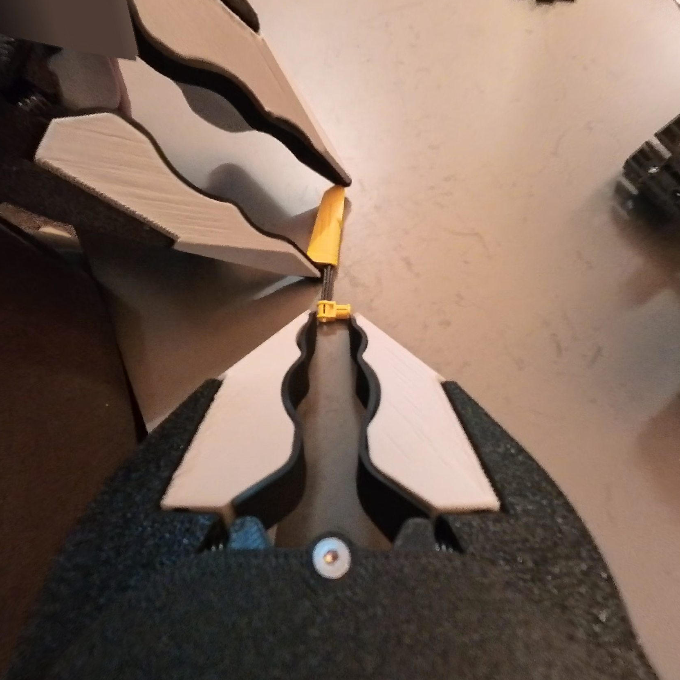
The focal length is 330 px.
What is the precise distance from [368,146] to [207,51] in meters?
0.092

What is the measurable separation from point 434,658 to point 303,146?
0.531 feet

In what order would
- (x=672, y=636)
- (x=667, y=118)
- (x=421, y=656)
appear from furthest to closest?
(x=667, y=118)
(x=672, y=636)
(x=421, y=656)

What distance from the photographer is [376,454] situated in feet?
0.239

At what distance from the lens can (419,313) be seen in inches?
6.21

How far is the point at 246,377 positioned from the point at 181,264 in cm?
9.9

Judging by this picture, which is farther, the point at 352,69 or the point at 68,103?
the point at 352,69

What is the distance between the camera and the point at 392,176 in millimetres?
177

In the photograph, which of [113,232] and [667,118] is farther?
[667,118]

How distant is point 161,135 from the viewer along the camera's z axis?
0.185 metres

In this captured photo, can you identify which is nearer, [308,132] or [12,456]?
[12,456]

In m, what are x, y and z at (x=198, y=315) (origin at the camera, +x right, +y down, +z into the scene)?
(-0.068, -0.011, 0.158)

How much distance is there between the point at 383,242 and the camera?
0.167 meters

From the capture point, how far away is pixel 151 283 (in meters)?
0.163

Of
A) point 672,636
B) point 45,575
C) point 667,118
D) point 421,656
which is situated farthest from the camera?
point 667,118

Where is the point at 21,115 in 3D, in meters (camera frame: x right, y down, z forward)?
(-0.087, -0.061, 0.092)

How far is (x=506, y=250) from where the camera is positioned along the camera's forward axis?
166 mm

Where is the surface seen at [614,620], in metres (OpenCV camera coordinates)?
(0.041, 0.041, 0.048)

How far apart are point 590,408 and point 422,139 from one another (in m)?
0.159

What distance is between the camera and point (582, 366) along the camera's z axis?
15.0cm

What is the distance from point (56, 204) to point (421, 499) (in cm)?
12.8

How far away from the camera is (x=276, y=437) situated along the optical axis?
0.077 meters

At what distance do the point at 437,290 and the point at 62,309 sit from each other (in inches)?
6.60
